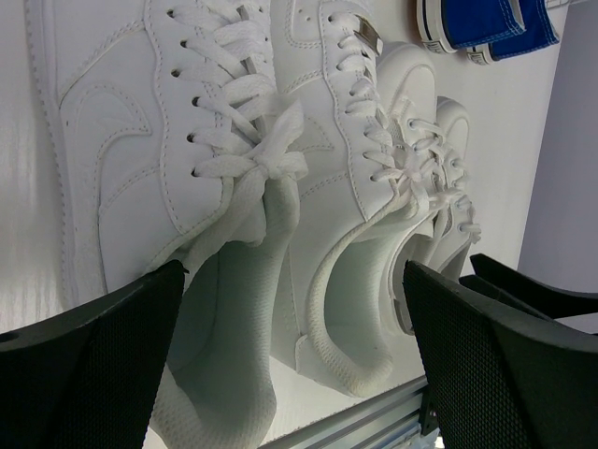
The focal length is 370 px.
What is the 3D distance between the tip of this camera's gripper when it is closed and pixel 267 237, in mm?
17

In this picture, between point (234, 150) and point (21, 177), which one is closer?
point (234, 150)

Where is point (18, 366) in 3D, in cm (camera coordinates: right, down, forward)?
(-5.0, 2.5, 6.5)

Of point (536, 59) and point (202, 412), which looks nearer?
point (202, 412)

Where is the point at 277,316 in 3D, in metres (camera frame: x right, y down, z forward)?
(-0.010, 0.043, 0.175)

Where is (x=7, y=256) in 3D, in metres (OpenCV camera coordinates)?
(-0.135, 0.014, 0.167)

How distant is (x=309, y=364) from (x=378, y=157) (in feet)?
0.336

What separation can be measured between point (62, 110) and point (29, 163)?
4.2 centimetres

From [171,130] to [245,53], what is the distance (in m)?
0.045

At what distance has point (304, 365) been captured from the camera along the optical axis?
0.176m

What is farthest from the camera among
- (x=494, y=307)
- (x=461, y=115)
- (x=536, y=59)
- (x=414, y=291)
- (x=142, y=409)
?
(x=536, y=59)

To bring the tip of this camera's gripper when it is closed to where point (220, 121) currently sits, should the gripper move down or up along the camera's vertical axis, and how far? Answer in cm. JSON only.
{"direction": "up", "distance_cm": 5.4}

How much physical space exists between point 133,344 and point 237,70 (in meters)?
0.101

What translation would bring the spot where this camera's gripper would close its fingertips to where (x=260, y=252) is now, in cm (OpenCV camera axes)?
(-1.3, -0.8, 0.3)

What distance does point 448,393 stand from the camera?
0.105m

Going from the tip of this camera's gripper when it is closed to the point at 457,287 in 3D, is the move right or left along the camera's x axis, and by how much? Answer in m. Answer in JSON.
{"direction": "right", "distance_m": 0.051}

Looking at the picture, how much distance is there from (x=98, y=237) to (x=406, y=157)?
0.458ft

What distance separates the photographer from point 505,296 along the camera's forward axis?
1.096ft

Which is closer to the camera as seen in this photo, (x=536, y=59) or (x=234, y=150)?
(x=234, y=150)

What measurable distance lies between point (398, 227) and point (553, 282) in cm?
71.3

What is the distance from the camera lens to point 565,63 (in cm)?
66.8

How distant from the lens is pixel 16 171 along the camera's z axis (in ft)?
0.540

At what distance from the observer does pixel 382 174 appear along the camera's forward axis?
6.59 inches

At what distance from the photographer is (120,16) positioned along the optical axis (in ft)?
0.438

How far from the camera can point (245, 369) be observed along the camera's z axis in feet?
0.511

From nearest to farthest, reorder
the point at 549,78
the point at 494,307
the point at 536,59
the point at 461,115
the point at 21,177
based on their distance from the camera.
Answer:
the point at 494,307
the point at 21,177
the point at 461,115
the point at 536,59
the point at 549,78

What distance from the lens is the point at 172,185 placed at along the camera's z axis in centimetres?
11.7
